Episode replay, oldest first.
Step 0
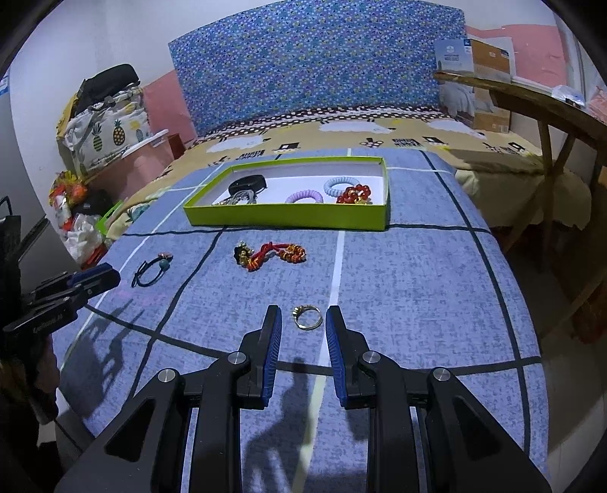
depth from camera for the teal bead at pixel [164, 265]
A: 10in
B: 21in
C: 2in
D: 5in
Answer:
A
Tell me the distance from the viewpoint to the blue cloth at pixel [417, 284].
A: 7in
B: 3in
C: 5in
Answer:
A
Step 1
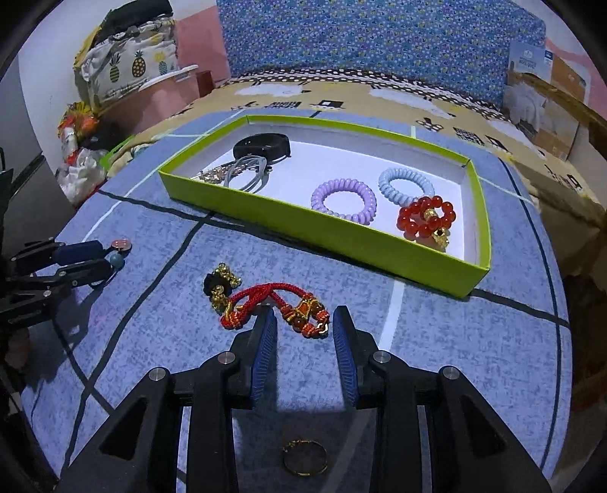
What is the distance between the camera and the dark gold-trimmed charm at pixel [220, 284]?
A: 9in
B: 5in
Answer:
B
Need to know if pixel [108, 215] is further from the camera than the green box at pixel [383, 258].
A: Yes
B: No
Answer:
A
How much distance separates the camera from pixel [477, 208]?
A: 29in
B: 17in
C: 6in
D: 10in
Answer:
C
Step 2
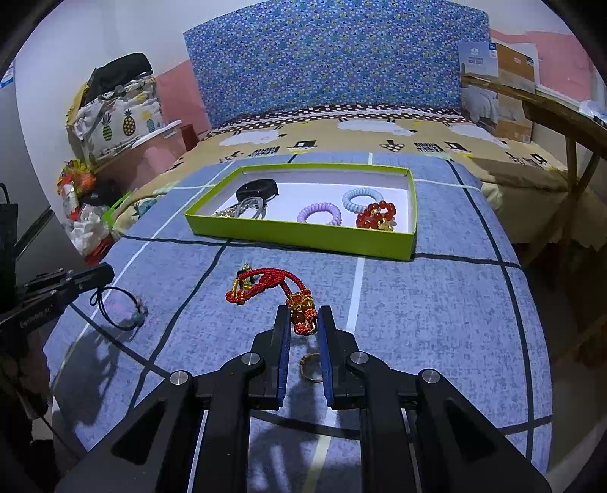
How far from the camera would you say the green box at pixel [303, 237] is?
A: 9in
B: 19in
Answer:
A
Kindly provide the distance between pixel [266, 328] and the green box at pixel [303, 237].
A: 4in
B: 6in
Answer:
A
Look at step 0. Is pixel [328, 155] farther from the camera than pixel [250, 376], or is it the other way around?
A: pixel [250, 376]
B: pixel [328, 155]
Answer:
B
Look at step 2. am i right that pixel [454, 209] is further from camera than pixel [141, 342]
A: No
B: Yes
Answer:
B
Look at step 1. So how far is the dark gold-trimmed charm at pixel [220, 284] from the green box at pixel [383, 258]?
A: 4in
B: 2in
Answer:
A
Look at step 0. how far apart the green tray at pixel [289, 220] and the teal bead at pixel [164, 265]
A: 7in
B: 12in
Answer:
A
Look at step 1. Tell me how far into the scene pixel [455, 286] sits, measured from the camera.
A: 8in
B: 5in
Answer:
B
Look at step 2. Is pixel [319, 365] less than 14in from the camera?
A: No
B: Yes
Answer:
B
